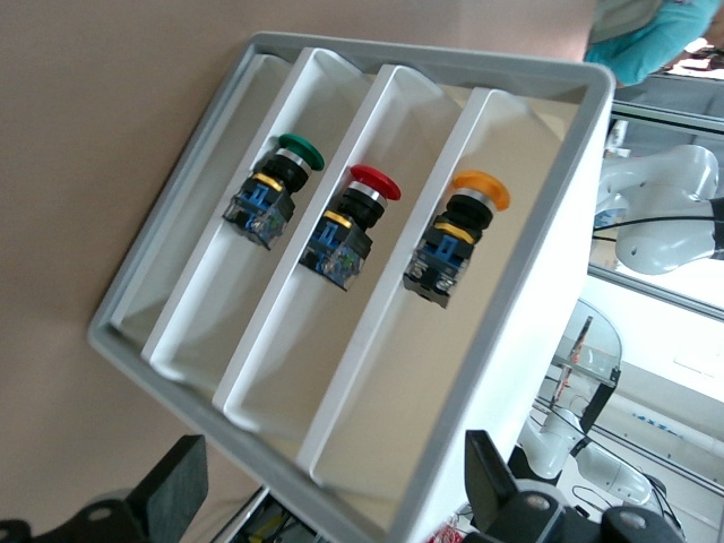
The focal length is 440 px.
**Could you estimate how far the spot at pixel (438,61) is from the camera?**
Approximately 27.2 centimetres

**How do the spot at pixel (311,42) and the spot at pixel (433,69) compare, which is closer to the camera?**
The spot at pixel (433,69)

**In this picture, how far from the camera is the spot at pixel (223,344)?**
Approximately 32.0 centimetres

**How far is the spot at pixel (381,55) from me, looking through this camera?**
Approximately 29.3 centimetres

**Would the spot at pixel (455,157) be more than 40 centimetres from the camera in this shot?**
Nope

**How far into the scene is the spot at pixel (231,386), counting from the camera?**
Approximately 26.6 centimetres

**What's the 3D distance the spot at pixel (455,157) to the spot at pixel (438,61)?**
Approximately 6.7 centimetres

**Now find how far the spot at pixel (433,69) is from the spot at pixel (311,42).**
Approximately 10.6 centimetres

